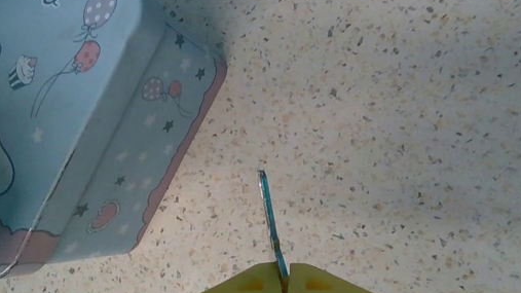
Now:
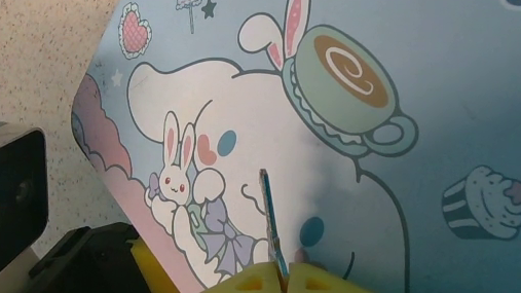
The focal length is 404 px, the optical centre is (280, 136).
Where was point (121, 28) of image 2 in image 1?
out of view
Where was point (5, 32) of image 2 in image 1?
out of view
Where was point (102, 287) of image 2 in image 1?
out of view
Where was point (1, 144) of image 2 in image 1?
out of view
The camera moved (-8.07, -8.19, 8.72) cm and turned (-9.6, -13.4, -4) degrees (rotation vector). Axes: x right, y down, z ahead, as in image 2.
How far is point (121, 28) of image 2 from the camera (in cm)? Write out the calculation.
Same point in image 1: out of view, so can't triangulate
Depth ~ 15.1 cm
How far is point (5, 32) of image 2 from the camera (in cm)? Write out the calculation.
Same point in image 1: out of view, so can't triangulate
Depth ~ 35.1 cm
